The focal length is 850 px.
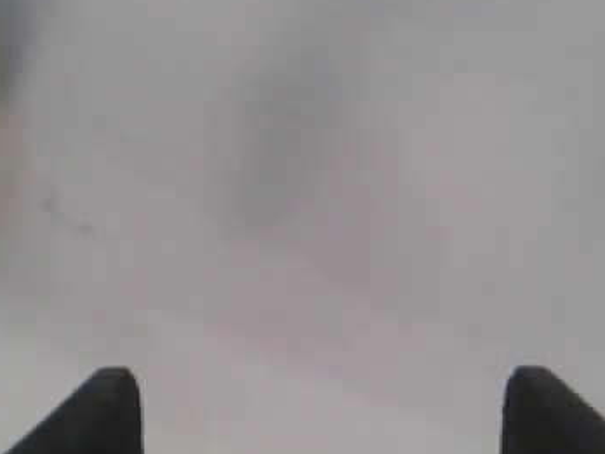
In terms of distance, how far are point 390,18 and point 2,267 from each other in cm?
7.5

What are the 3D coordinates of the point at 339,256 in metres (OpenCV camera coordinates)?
(0.006, 0.005, 0.144)

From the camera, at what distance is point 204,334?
14.6cm

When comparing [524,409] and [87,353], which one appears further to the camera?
[87,353]

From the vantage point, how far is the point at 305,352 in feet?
0.482

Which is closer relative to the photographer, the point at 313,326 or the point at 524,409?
the point at 524,409

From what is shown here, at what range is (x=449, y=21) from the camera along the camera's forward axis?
0.138m

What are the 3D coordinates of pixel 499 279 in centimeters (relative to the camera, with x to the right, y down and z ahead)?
(3.4, 0.9, 14.6)

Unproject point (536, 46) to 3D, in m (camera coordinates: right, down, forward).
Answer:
(0.038, -0.030, 0.139)

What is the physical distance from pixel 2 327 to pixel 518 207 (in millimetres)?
89

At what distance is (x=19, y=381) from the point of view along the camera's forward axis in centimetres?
14.6

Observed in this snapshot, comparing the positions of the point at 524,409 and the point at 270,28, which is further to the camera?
the point at 270,28

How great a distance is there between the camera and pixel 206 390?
148 millimetres

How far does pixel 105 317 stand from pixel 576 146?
8.4 cm

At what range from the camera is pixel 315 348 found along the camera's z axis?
0.147 metres

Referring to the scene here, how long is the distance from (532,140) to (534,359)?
38 mm

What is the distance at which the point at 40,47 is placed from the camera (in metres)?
0.136

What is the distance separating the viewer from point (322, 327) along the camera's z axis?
5.76 inches

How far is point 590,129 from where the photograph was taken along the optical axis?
0.141 meters

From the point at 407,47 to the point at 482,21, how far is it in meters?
0.013
